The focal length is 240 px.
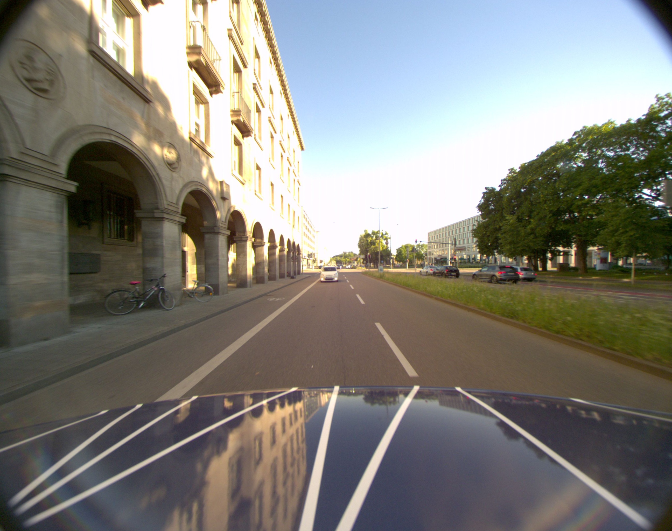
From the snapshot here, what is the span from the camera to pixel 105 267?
30.6 ft

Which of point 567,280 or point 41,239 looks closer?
point 41,239

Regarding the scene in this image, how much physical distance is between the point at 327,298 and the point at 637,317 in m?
9.60

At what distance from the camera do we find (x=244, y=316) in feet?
26.2

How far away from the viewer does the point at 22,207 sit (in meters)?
4.29

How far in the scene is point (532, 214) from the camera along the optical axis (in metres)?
31.6

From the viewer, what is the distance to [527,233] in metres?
29.1

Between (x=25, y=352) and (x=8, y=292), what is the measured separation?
113cm

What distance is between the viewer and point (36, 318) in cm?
449

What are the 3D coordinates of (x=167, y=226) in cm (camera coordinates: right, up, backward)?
(-571, 140, -791)

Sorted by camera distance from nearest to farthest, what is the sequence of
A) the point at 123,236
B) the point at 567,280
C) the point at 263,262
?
the point at 123,236
the point at 263,262
the point at 567,280

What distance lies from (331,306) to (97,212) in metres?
9.67

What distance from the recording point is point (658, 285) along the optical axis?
1777cm

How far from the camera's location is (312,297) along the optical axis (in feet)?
40.7

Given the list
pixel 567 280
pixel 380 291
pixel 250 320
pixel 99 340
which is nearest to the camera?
pixel 99 340

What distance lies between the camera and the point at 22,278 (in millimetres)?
4272

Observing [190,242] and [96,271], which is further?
[190,242]

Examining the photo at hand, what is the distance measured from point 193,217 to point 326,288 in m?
9.72

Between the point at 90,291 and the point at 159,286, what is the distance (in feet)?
11.8

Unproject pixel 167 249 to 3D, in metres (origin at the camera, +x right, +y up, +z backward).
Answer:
(-5.73, 0.63, -7.97)

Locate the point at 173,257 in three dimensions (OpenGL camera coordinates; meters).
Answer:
(-5.71, 0.36, -8.20)

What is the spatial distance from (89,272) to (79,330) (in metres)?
4.13

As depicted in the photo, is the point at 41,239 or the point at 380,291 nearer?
the point at 41,239
